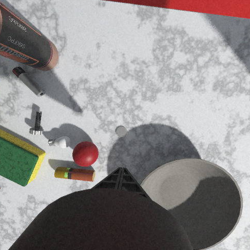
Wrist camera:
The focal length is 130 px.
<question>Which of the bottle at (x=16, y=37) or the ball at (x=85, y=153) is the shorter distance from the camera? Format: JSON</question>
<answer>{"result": "bottle"}</answer>
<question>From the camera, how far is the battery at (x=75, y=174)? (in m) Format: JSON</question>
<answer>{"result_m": 0.218}</answer>
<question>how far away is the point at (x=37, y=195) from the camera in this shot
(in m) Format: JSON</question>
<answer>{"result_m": 0.249}</answer>
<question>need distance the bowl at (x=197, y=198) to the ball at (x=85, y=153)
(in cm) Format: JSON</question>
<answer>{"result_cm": 21.1}</answer>
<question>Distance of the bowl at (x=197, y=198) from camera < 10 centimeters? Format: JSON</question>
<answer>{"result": false}</answer>
